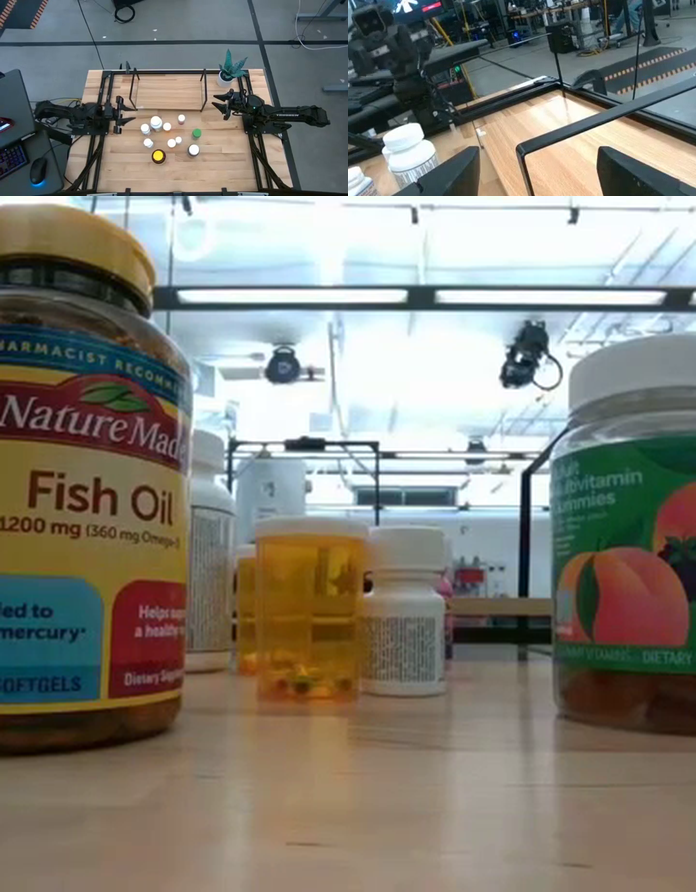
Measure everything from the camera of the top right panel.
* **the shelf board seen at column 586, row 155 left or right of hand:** right
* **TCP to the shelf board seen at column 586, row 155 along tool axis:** 23.8 cm
